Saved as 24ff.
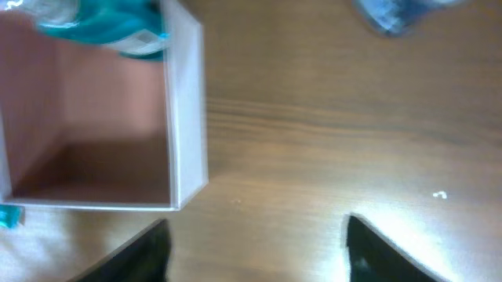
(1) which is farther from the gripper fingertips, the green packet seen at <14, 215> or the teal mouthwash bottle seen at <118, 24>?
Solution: the green packet
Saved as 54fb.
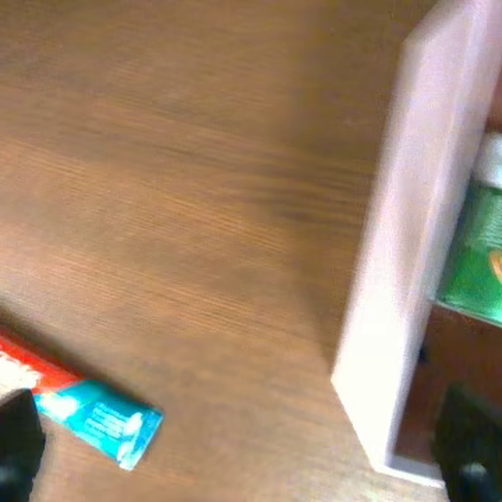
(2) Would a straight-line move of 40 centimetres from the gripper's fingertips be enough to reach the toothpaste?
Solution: yep
